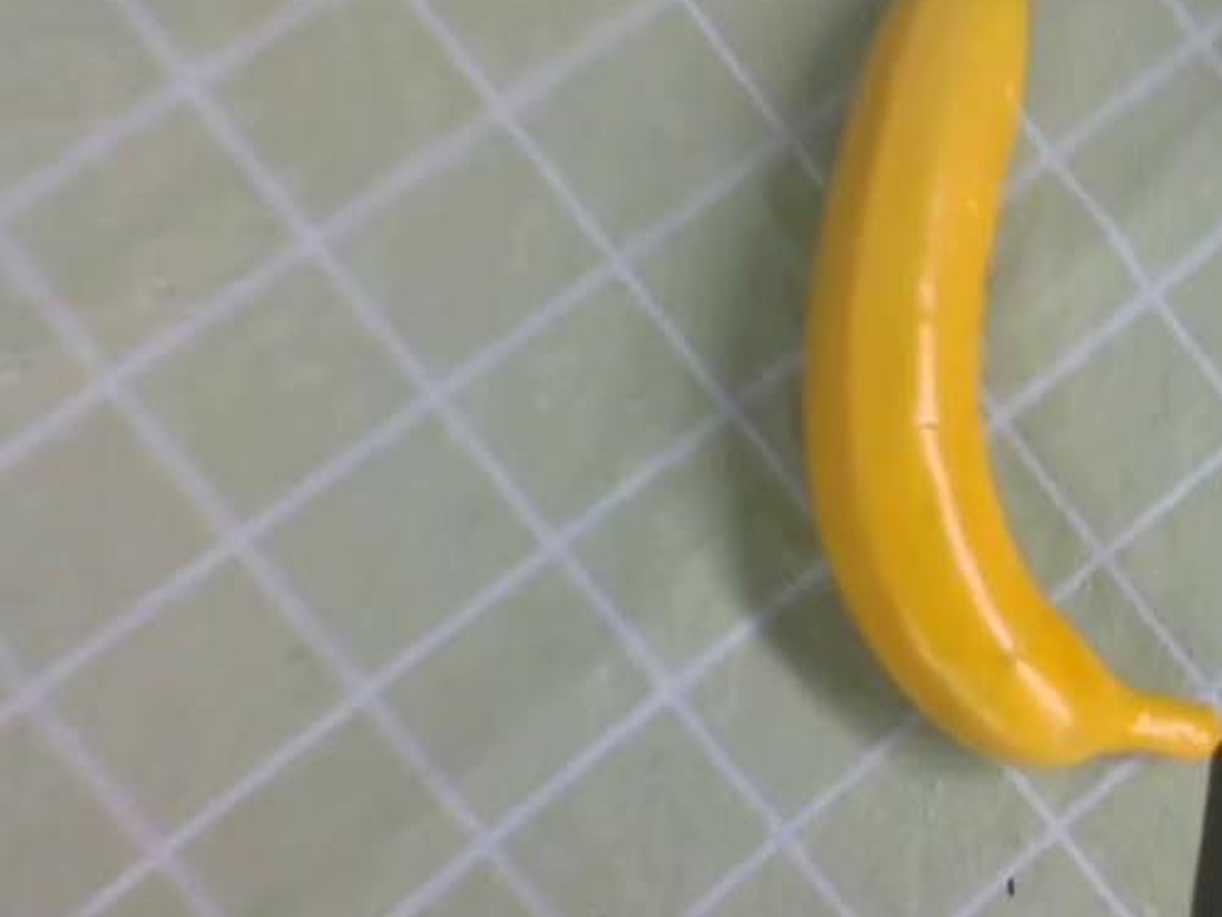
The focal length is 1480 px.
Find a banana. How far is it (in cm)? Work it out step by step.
Pixel: (942, 597)
Edges: (868, 54), (1056, 764)
Size in pixels = √((1056 − 868)² + (764 − 54)²) = 734 px
Physical size ≈ 15.3 cm
Distance from the camera = focal length × physical size / size in pixels = 1480 × 15.3 / 734 = 30.9 cm
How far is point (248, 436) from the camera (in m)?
0.307
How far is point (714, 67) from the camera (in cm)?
33.1
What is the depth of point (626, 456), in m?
0.319
